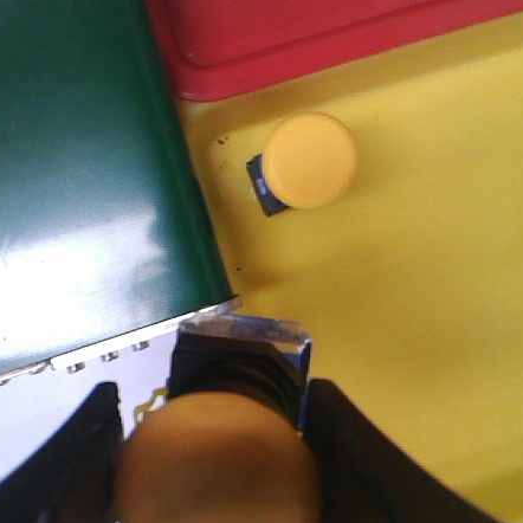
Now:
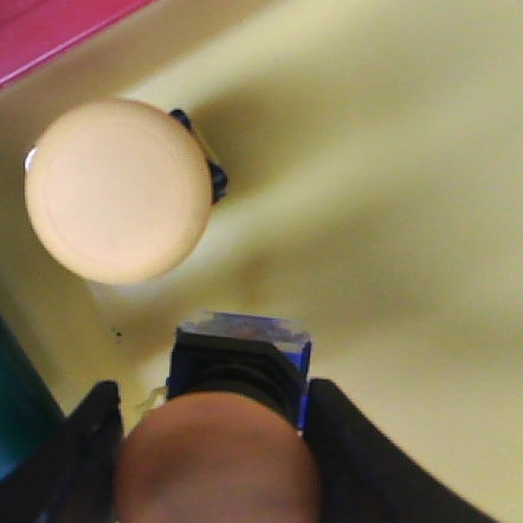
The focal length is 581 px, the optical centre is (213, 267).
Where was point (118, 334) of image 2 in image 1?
[238, 269]
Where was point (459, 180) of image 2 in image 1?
[479, 215]
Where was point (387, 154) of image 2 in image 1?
[437, 190]
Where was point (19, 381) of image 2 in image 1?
[221, 257]
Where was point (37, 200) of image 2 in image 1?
[269, 155]
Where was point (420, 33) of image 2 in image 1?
[470, 121]
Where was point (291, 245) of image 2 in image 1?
[366, 234]
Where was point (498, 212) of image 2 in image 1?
[500, 240]
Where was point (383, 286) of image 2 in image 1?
[419, 273]
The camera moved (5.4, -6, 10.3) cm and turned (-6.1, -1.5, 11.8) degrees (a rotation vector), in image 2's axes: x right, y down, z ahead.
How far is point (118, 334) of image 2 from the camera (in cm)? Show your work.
Match in image 1: (238, 269)
Lens distortion: small
Without the rotation = (238, 269) rotated by (6.1, 1.5, -11.8) degrees = (247, 201)
Disparity in y = 201 - 334 = -133 px
Pixels from centre = 201 - 267 = -66 px
Depth = (focal length * move down - pixels from centre * move ahead) / disparity = (581 * (-6) - (-66) * 10.3) / (-133) = (-3486 - (-679.8)) / (-133) = -2806.2 / (-133) = 21.1 cm
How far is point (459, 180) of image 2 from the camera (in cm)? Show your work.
Match in image 1: (479, 215)
Lens distortion: small
Without the rotation = (479, 215) rotated by (6.1, 1.5, -11.8) degrees = (480, 94)
Disparity in y = 94 - 180 = -86 px
Pixels from centre = 94 - 267 = -173 px
Depth = (focal length * move down - pixels from centre * move ahead) / disparity = (581 * (-6) - (-173) * 10.3) / (-86) = (-3486 - (-1781.9)) / (-86) = -1704.1 / (-86) = 19.8 cm
